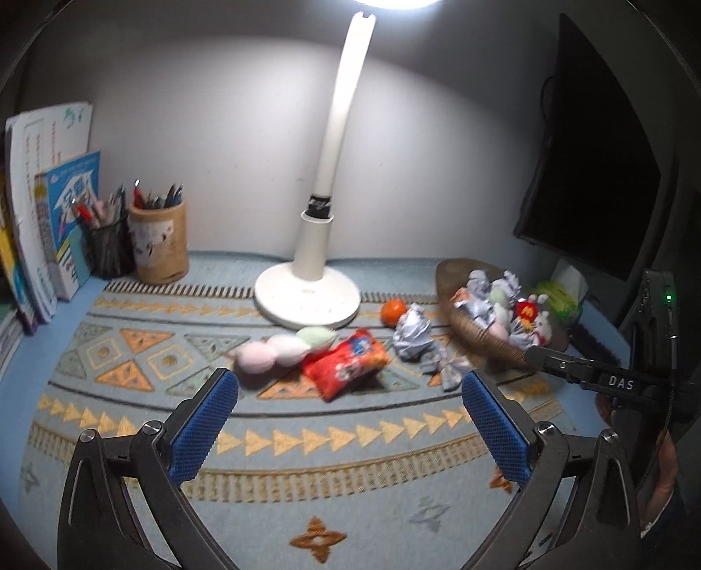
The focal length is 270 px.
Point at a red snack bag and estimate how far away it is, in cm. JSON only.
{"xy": [346, 362], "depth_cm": 26.7}
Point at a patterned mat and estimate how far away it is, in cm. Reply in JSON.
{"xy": [307, 482], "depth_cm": 18.3}
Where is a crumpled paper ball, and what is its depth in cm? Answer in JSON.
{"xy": [412, 336], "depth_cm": 31.9}
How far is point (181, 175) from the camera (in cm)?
33.8
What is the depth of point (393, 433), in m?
0.240
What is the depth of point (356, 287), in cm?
41.7
